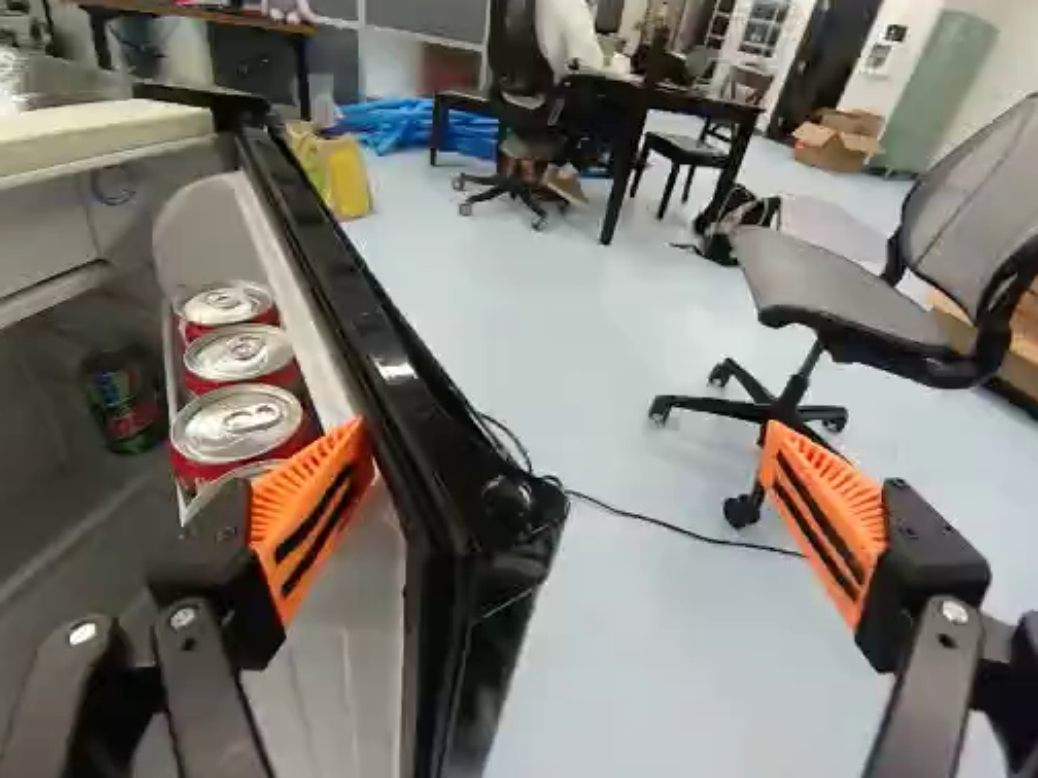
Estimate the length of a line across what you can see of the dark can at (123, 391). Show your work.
True span ≈ 11.7 cm
Opposite edges: (114, 350), (138, 450)
Span in the image = √((138 − 114)² + (450 − 350)²) = 103 px
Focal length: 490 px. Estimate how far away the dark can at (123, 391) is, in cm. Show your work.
Distance = focal length × true span ÷ span in the image = 490 × 11.7 ÷ 103 = 55.7 cm
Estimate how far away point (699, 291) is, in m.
2.321
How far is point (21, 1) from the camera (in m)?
2.150
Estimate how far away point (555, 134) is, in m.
2.525
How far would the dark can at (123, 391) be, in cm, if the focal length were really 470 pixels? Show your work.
Distance = focal length × true span ÷ span in the image = 470 × 11.7 ÷ 103 = 53.4 cm
